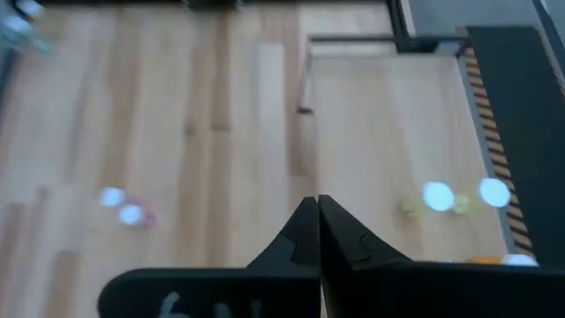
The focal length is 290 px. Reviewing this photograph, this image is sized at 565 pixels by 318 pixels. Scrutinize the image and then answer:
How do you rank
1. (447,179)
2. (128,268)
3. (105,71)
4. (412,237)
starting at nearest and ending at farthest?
(412,237)
(447,179)
(128,268)
(105,71)

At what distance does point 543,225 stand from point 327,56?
1.500m

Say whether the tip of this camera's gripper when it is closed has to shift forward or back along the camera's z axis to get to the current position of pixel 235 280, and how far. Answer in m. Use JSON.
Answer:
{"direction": "back", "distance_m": 0.074}

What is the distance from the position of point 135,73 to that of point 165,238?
0.310 m

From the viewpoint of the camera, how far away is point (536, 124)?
57.32 inches

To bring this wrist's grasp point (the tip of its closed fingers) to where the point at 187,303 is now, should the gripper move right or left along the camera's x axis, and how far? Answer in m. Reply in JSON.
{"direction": "left", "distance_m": 0.023}

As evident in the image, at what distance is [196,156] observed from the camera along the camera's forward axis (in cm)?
47.8

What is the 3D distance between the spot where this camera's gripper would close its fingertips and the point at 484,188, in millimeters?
226

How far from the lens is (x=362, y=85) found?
359 mm

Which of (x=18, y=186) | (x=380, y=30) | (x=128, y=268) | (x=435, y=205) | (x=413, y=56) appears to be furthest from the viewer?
(x=380, y=30)

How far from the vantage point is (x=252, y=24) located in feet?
1.871

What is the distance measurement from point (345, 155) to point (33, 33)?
63.6 cm

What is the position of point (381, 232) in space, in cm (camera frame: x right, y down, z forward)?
(10.2, 7.7, 30.1)

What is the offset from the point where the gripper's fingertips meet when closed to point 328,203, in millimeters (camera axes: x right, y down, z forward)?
(4, -3, -10)

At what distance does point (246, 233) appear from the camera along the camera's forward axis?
17.33 inches

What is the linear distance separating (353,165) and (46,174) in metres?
0.486

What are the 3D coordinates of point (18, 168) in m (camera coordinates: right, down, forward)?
(-0.437, 0.013, 0.463)

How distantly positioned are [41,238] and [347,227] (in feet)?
1.744

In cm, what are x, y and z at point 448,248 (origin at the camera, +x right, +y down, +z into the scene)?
(17.0, 9.3, 29.7)

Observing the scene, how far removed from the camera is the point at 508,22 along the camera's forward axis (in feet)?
5.473

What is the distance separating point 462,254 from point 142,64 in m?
0.582

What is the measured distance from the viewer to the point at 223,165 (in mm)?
474

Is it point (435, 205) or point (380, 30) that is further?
point (380, 30)

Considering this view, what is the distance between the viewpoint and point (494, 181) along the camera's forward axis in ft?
0.851

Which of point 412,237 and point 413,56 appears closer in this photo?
point 412,237

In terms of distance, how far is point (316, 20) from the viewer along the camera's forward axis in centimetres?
57.8
